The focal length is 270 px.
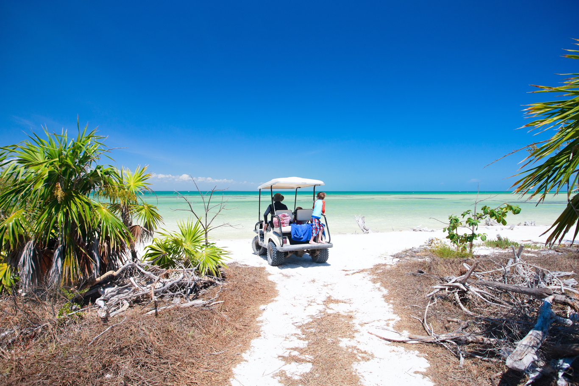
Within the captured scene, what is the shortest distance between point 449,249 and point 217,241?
25.5 ft

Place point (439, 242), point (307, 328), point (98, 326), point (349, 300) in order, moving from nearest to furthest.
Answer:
1. point (98, 326)
2. point (307, 328)
3. point (349, 300)
4. point (439, 242)

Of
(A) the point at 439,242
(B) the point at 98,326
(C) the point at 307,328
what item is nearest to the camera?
(B) the point at 98,326

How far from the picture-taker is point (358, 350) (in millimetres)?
3105

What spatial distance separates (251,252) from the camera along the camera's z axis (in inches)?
330

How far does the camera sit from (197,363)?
276 centimetres

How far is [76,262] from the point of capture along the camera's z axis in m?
3.44

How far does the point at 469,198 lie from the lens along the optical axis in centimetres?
5734

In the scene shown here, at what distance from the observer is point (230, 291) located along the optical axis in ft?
15.3

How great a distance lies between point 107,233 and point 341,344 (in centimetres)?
360

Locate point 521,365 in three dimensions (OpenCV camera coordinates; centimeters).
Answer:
(196, 145, 225)

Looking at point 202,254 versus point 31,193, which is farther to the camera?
point 202,254

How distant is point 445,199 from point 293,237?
184 ft

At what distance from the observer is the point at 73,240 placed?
3498mm

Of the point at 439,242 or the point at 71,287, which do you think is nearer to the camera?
the point at 71,287

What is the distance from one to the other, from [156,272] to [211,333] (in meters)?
1.71

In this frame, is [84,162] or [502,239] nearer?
[84,162]

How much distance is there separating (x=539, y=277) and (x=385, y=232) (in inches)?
351

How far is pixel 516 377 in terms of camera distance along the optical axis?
246cm

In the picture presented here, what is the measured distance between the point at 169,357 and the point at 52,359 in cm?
100

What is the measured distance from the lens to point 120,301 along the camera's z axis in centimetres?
371

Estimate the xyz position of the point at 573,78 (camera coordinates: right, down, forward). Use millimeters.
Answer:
(2304, -928, 2170)

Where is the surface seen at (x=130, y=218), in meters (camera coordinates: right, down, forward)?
(-2.69, 0.43, 4.53)
